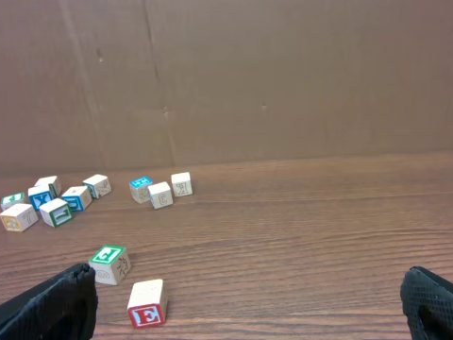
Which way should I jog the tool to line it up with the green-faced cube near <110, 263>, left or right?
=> From what I can see, left.
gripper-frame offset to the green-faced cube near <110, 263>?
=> It's 161 mm to the left, 164 mm down and 189 mm forward.
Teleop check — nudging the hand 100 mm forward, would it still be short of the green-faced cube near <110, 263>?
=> yes
